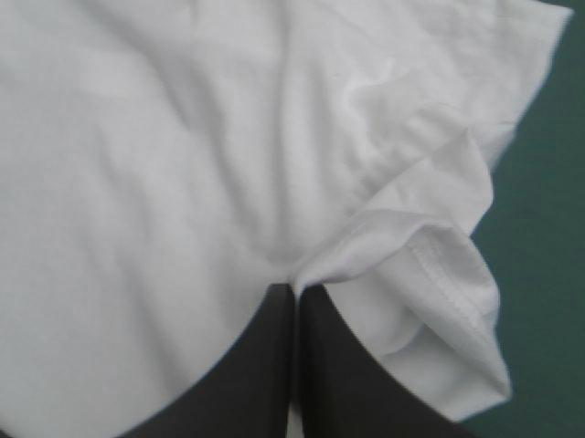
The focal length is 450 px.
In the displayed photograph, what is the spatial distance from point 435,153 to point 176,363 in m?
0.155

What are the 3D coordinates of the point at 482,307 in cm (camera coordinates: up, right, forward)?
(-4.5, 7.9, 18.7)

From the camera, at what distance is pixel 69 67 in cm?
25.3

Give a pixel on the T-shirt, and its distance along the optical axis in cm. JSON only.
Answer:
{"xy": [138, 182], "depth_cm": 23.5}

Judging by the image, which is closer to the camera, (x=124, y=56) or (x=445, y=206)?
(x=445, y=206)

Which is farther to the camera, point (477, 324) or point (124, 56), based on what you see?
point (124, 56)

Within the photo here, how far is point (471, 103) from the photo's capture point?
213 mm

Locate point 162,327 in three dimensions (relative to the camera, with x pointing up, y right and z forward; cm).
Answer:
(-6.3, -6.3, 22.0)

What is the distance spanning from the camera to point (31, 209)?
0.798 feet

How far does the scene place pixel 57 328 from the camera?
23.0 centimetres

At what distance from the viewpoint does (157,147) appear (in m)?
0.237

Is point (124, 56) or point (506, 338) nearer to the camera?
point (506, 338)

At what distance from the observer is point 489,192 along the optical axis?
19.8cm

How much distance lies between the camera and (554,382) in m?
0.191

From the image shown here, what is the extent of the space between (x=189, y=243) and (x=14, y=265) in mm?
97

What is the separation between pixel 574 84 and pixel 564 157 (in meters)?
0.035

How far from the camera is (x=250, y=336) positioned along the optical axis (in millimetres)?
90

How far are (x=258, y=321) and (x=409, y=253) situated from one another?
99mm
